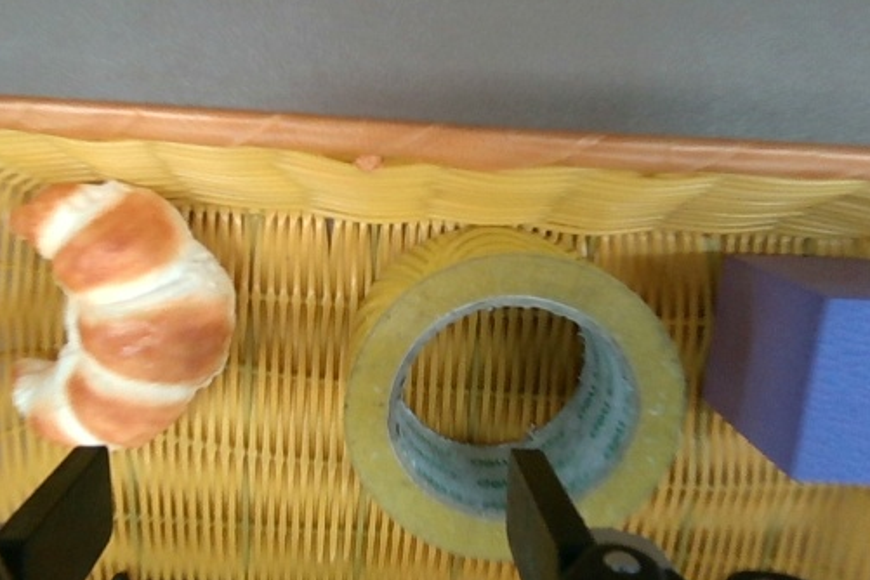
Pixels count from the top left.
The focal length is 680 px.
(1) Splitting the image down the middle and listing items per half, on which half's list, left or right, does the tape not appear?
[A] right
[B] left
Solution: B
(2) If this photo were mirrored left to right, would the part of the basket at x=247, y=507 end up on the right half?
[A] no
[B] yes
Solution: B
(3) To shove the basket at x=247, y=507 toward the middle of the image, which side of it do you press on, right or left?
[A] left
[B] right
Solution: A
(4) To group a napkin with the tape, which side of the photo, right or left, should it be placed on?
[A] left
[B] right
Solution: B
